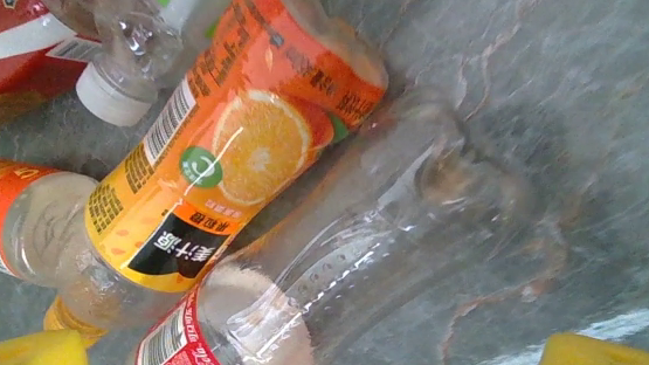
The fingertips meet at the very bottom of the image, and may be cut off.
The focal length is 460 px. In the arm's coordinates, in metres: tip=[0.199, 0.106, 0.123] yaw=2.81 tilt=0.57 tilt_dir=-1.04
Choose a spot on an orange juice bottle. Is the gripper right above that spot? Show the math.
Orange juice bottle: at (288, 80)
Going straight down, the gripper lands at: (396, 272)
Error right in the picture ≈ -0.032 m
Error up in the picture ≈ 0.062 m
Picture right, in the arm's axes = (cos(yaw), sin(yaw)) = (cos(2.81), sin(2.81)) = (-0.946, 0.326)
Picture up, in the arm's axes = (-sin(yaw), cos(yaw)) = (-0.326, -0.946)
Move = error right × picture right + error up × picture up = -0.032 × (-0.946, 0.326) + 0.062 × (-0.326, -0.946) = (0.010, -0.069) m
New position = tip + move = (0.199, 0.106) + (0.010, -0.069) = (0.209, 0.037) m
Length of the move = √(0.010² + (-0.069)²) = 0.070 m
Lined up (within 0.02 m)? 0.070 ≥ 0.02, so no
